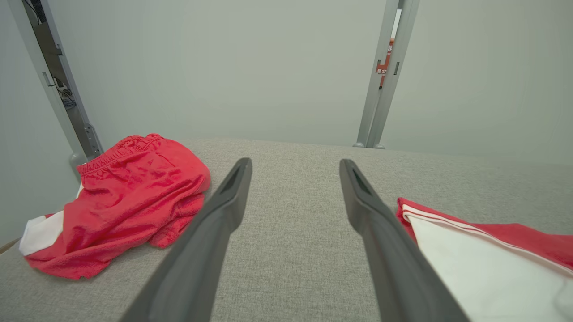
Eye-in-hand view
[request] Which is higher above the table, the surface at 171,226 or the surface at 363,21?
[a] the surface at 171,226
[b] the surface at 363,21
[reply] b
